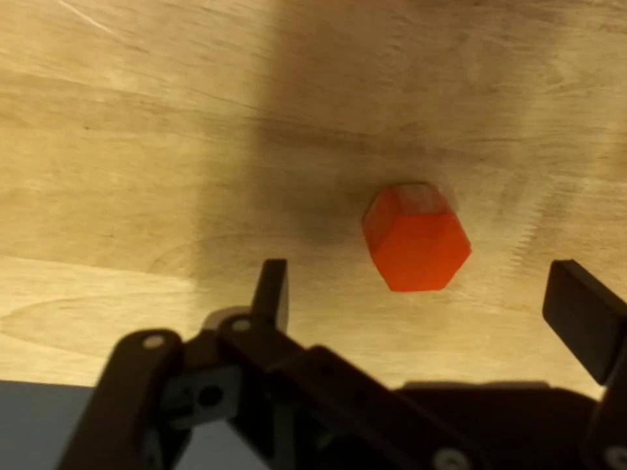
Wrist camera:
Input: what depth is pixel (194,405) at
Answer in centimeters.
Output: It's 11.3 centimeters away.
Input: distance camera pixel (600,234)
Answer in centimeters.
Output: Pixel (600,234) sits about 21.4 centimeters away.
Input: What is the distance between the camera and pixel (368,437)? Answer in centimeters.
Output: Roughly 7.3 centimeters.
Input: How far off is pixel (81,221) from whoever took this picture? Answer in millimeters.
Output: Pixel (81,221) sits about 198 millimeters away.
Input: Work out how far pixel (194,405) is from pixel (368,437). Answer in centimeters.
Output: It's about 5.4 centimeters.
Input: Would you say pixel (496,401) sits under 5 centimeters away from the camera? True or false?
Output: False.
